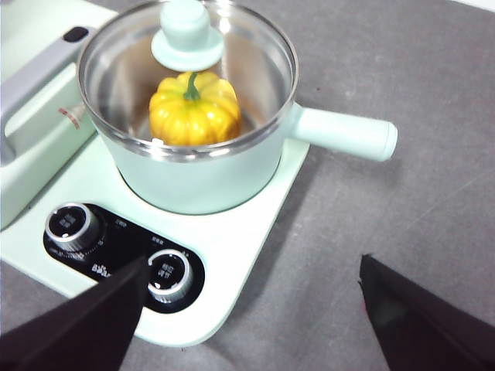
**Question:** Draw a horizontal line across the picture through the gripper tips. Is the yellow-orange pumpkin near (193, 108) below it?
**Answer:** no

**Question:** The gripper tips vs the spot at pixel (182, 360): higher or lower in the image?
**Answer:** higher

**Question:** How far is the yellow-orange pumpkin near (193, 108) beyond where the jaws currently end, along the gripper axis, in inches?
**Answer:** 7.3

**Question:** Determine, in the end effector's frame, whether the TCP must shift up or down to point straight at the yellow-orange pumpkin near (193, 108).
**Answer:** up

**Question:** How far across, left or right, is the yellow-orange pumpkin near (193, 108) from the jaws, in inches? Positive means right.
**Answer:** -2.0

